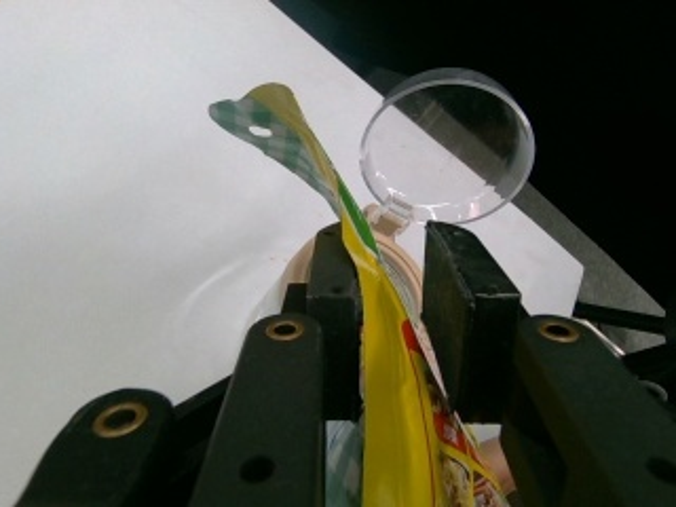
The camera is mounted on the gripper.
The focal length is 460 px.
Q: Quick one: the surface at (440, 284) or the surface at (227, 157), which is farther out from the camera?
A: the surface at (227, 157)
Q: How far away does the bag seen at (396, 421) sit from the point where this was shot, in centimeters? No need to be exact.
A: ~8 cm
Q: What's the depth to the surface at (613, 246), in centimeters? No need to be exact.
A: ~122 cm
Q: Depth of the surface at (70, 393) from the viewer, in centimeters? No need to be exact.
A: ~24 cm
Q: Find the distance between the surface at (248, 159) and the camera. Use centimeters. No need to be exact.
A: ~35 cm
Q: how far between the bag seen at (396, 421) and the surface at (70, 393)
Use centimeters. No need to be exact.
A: ~22 cm
